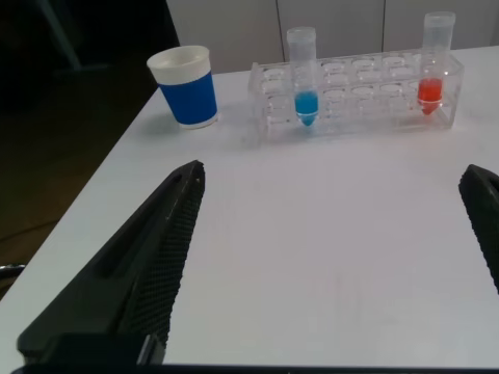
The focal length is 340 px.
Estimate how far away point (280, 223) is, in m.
0.312
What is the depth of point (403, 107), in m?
0.401
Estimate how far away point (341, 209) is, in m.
0.318
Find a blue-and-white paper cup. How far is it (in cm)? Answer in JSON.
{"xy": [189, 104], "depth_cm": 43.7}
